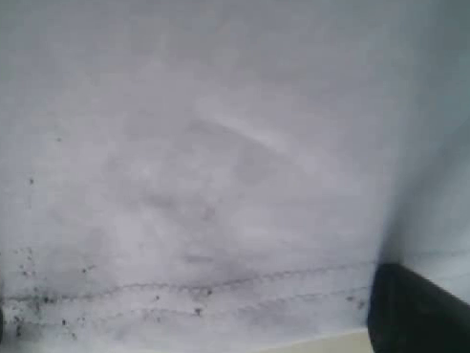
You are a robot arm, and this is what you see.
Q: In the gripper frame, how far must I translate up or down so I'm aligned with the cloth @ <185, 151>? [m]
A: 0.038 m up.
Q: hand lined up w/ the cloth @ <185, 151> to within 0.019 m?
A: No
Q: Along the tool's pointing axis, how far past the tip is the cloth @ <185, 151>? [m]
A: 0.007 m forward.
